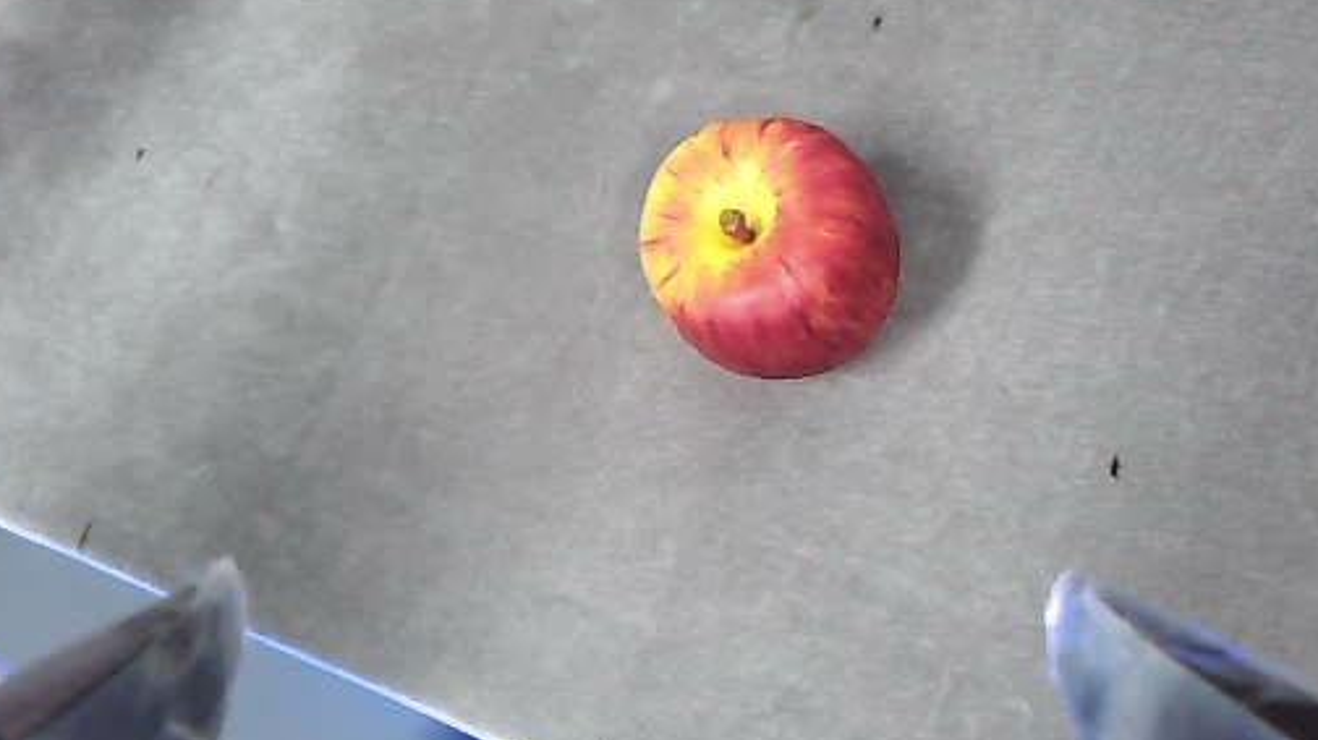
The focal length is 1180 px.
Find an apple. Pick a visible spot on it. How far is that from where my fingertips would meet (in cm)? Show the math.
Where the fingertips would meet: pixel (655, 605), depth ~ 13.4 cm
Apple: pixel (772, 252), depth ~ 30.3 cm
Ahead = object depth - fingertip depth = 30.3 - 13.4 = 16.9 cm
Right of the fingertips ~ 3.0 cm
Down from the fingertips ~ -5.8 cm
Distance = sqrt(ahead**2 + right**2 + down**2) = sqrt(16.9**2 + 3.0**2 + (-5.8)**2) = 18.1 cm
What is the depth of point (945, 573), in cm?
32.5
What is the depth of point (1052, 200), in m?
0.349
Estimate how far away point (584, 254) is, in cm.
39.6
